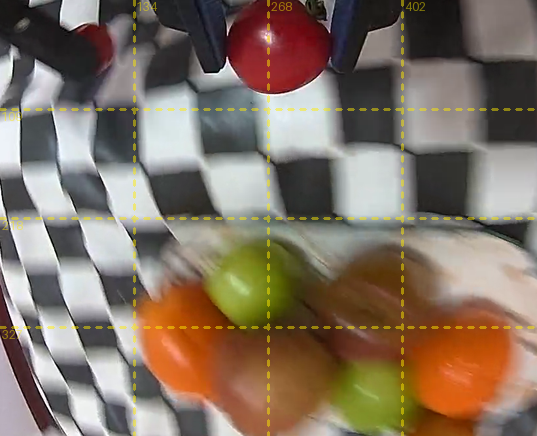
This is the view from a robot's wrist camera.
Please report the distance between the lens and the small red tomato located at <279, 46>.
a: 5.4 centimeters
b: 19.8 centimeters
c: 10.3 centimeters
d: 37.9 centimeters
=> c
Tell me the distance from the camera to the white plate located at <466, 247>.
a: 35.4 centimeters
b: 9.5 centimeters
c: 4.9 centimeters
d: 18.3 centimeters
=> d
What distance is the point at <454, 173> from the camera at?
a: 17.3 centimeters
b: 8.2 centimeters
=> a
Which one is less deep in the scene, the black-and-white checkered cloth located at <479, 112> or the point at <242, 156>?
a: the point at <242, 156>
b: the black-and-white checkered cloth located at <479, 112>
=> b
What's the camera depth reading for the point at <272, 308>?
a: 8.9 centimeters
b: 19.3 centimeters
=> b
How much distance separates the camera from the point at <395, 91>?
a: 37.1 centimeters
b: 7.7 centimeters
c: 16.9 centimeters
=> c
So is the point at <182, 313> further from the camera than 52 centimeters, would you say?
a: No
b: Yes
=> a
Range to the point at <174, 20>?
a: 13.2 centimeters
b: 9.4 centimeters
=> b
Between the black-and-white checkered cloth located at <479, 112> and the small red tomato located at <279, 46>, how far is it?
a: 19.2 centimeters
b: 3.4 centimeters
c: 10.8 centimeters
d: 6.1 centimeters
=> c
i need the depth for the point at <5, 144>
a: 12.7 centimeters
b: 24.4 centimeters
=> b
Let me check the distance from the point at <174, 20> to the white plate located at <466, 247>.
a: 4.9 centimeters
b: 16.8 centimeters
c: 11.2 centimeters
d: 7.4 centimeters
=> b
